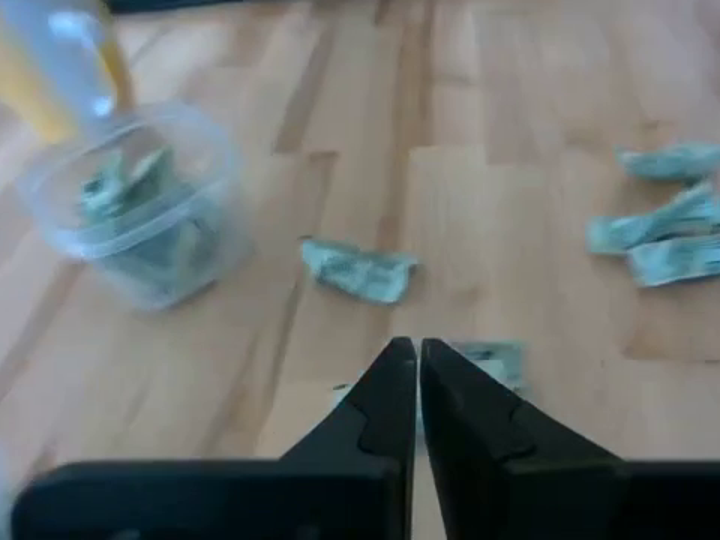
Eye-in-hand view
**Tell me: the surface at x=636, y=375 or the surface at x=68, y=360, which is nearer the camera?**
the surface at x=636, y=375

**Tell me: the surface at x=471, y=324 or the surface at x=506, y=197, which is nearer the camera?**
the surface at x=471, y=324

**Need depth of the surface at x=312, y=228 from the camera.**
approx. 25.0 cm

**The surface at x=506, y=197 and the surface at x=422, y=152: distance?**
approx. 6.1 cm

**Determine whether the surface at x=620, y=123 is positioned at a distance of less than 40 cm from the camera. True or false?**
true

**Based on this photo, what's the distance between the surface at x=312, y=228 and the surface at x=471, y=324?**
approx. 9.8 cm

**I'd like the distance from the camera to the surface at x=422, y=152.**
approx. 28.0 cm

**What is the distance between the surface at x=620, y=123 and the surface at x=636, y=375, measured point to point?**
approx. 16.5 cm

